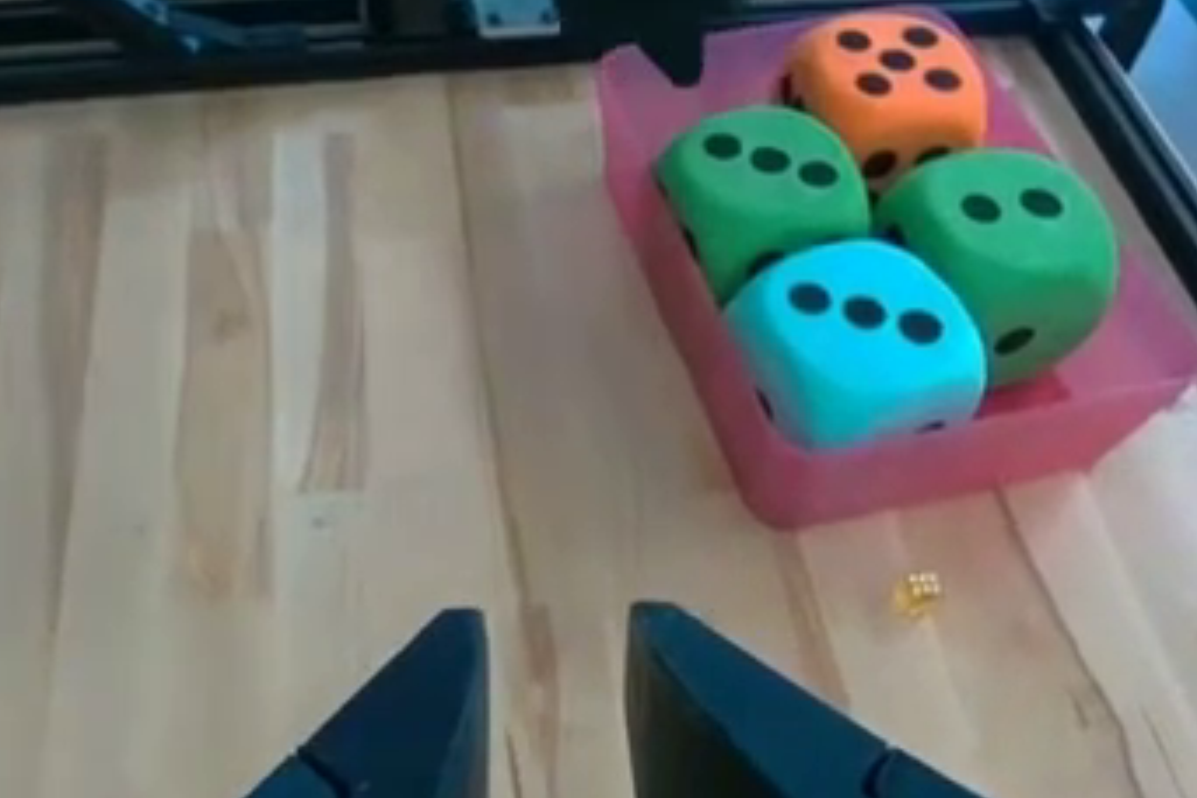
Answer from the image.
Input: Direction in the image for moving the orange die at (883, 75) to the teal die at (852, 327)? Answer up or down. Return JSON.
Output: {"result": "down"}
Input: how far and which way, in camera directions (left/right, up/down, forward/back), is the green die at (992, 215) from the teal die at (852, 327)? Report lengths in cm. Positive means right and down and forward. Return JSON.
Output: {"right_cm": 7, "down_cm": -5, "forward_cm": 4}
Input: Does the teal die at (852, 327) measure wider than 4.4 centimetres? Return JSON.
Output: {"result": true}
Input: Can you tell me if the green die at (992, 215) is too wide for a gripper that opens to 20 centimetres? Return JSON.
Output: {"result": false}
